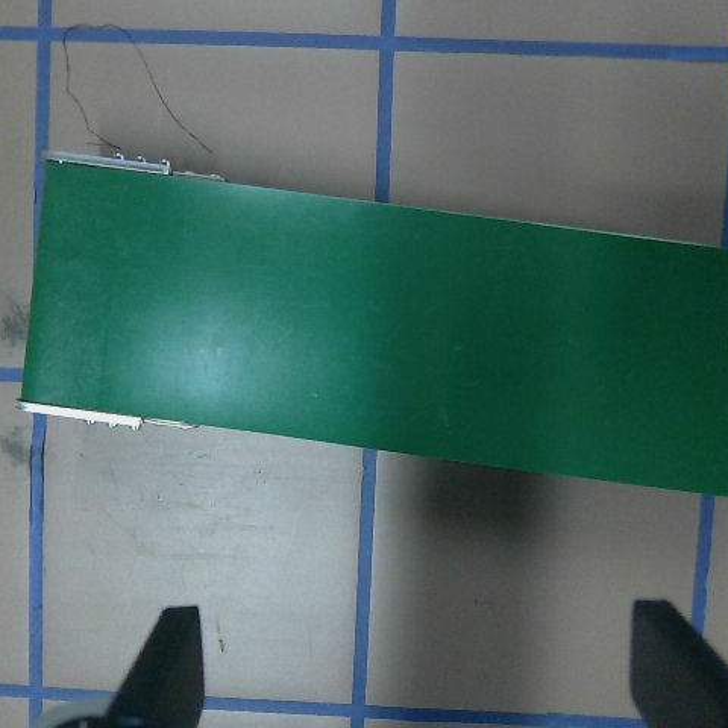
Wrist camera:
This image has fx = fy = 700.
gripper line to the green conveyor belt, vertical (wrist cam): up 53 mm
jaw tips to the green conveyor belt forward along the gripper's axis: 274 mm
